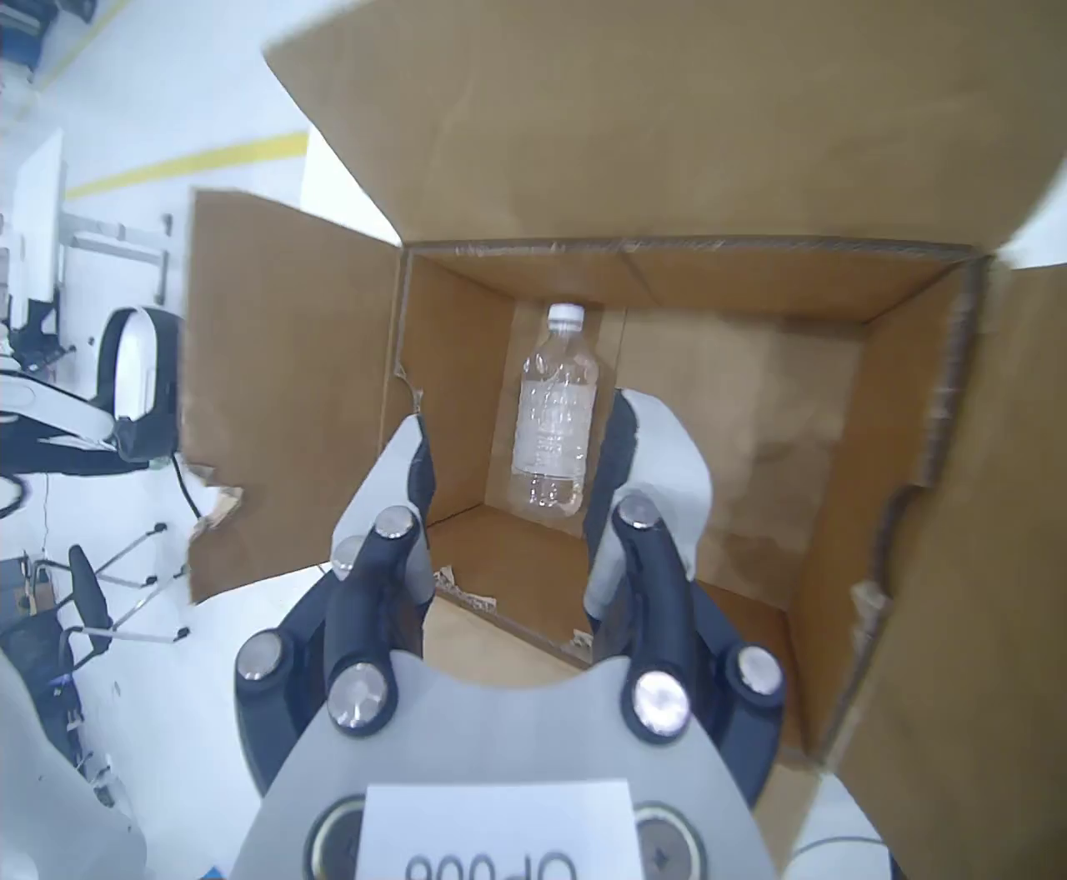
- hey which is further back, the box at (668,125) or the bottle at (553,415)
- The bottle
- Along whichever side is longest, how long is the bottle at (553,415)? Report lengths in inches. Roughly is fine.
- 7 in
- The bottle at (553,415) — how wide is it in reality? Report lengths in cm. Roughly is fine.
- 6 cm
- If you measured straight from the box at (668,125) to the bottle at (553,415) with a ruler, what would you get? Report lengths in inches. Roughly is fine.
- 9 in
